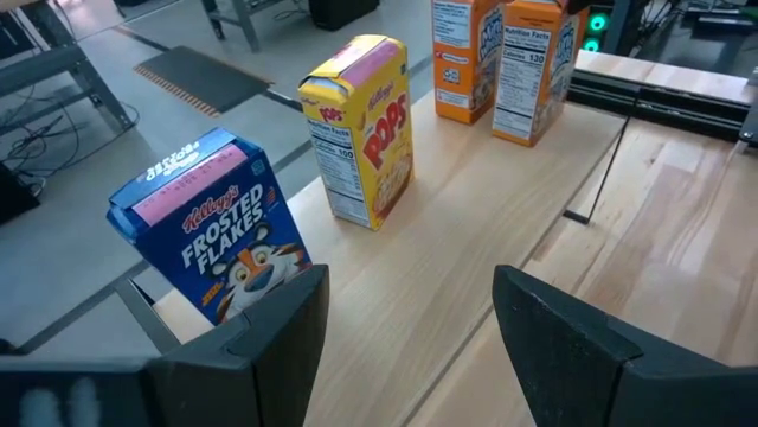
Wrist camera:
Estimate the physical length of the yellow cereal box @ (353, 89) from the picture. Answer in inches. 5.2 inches
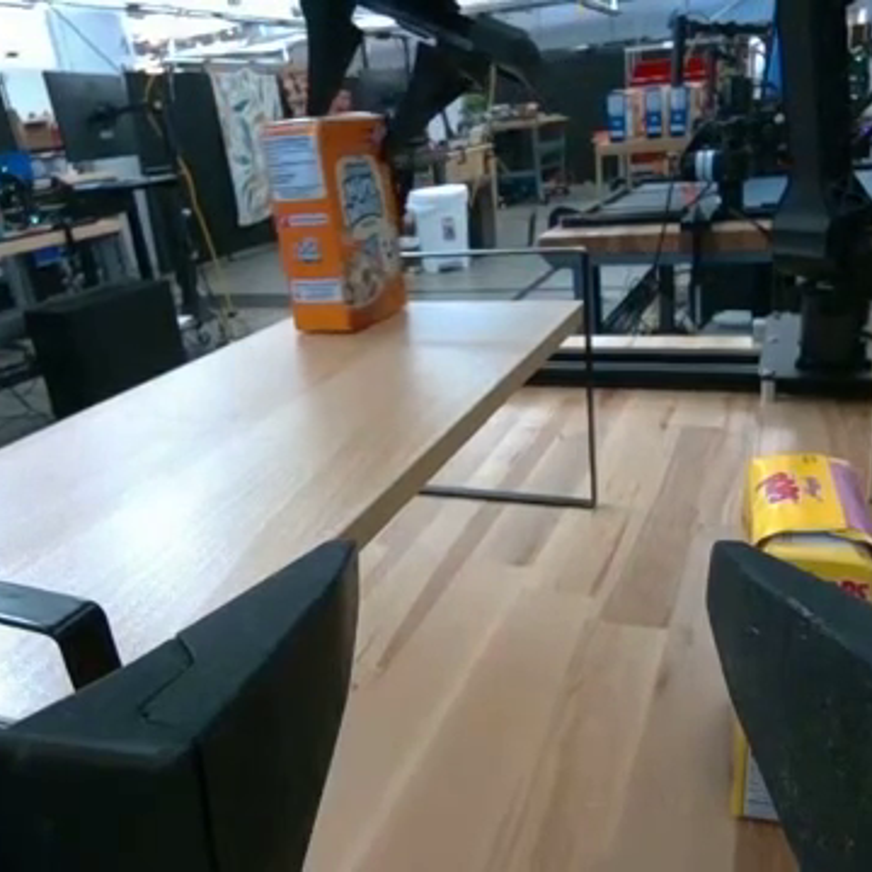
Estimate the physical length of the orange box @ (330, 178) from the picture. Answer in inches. 4.7 inches
